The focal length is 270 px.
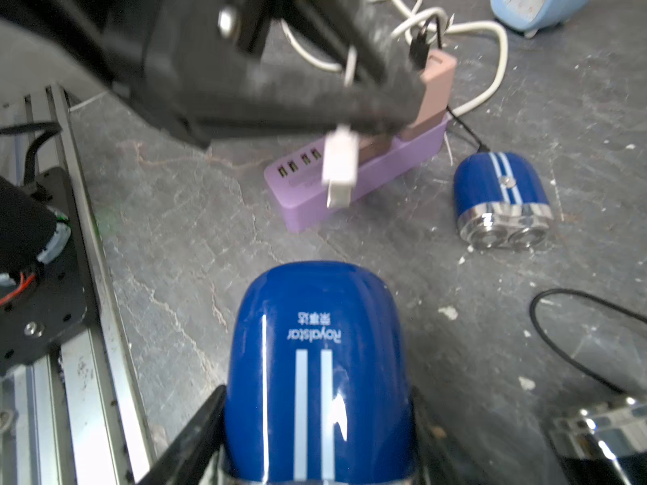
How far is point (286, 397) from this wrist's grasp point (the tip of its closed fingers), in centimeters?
3.1

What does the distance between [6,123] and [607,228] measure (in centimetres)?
65.6

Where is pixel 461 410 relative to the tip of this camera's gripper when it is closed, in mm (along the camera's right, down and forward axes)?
(78, 37, 57)

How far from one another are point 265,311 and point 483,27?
0.408 meters

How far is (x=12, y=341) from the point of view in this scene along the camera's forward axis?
7.49 inches

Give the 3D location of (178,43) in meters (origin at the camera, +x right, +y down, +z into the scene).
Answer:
(-0.034, -0.044, 0.064)

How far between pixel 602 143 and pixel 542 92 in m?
0.076

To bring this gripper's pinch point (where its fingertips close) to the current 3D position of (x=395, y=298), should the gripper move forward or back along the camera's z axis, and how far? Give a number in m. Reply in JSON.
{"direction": "forward", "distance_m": 0.092}

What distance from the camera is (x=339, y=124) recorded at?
87 mm

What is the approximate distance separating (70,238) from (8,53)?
0.330m

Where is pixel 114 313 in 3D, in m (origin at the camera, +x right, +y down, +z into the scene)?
(-0.160, 0.050, 0.207)

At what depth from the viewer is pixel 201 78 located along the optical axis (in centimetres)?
6.8

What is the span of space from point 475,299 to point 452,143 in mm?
143

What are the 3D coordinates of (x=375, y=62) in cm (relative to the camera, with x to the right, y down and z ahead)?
(1.7, -5.4, 8.8)

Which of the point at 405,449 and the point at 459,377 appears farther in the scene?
the point at 459,377

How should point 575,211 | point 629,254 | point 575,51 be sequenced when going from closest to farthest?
point 629,254, point 575,211, point 575,51

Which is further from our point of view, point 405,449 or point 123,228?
point 123,228

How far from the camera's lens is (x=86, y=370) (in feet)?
0.607

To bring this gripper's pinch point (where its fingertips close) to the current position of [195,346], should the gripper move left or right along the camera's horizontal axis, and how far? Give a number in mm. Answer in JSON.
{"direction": "left", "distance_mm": 88}

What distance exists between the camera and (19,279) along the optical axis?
21.2cm

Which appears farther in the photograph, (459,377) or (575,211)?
(575,211)

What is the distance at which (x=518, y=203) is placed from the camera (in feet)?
0.578

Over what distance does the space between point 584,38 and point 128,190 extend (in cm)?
52.1

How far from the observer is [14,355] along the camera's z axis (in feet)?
0.610

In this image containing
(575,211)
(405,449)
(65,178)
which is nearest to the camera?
(405,449)

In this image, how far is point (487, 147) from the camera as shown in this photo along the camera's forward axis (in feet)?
0.813

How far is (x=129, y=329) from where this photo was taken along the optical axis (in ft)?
0.646
